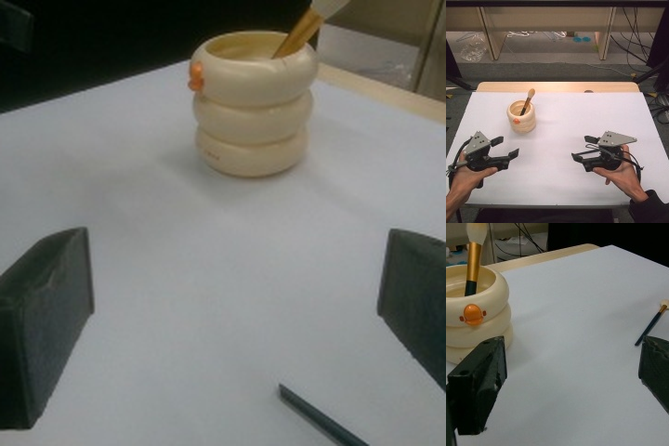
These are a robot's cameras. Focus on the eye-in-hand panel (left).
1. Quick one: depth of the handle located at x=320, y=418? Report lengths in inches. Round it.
8 inches.
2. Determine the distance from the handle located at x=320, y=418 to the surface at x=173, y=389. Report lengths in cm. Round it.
7 centimetres.
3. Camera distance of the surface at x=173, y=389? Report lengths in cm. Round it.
21 centimetres.
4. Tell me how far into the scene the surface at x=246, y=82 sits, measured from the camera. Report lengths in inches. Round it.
12 inches.
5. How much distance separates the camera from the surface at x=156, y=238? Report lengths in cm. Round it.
30 centimetres.
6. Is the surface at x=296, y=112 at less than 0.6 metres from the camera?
Yes.
